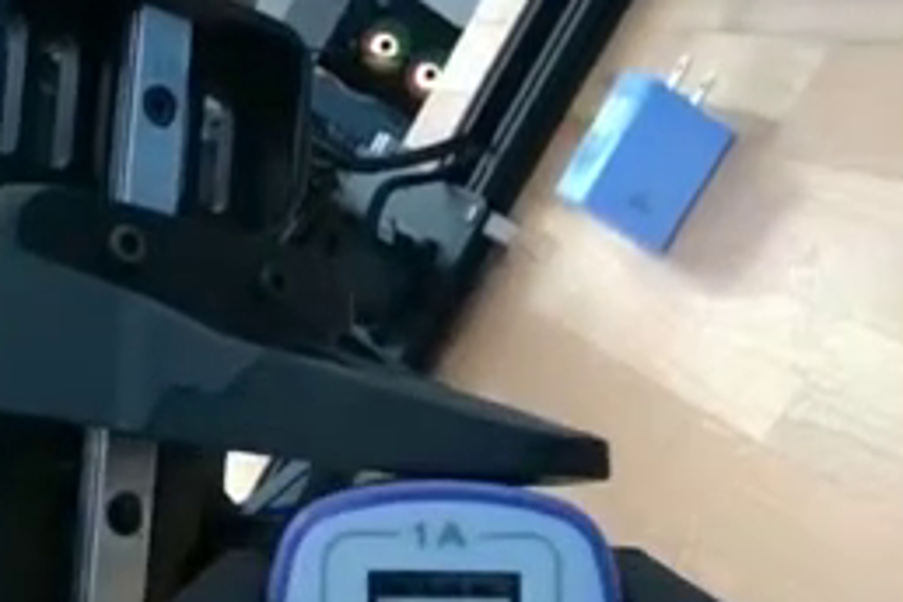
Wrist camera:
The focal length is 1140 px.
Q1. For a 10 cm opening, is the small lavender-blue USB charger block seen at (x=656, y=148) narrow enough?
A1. Yes

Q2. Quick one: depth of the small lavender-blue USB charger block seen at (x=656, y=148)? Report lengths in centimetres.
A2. 43.7 cm

